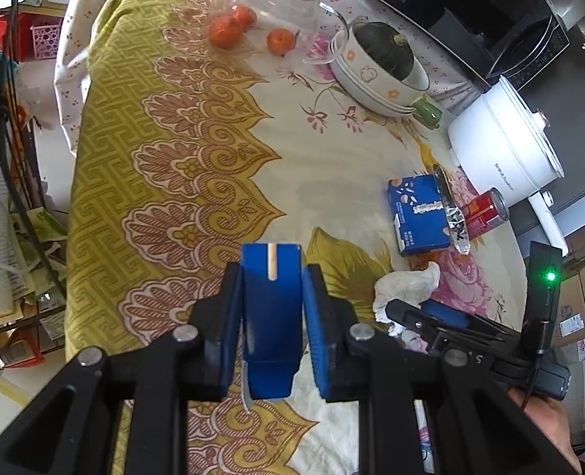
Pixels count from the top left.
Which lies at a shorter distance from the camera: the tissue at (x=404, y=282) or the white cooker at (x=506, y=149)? The tissue is nearer.
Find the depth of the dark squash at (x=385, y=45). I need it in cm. Roughly 34.9 cm.
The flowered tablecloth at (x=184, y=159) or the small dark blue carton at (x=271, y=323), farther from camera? the flowered tablecloth
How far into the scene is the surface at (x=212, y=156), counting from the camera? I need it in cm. It's about 25.5 cm away.
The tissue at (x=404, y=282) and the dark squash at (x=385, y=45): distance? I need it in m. Just about 0.303 m.
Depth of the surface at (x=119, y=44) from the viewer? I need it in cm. Roughly 24.0 cm from the viewpoint.
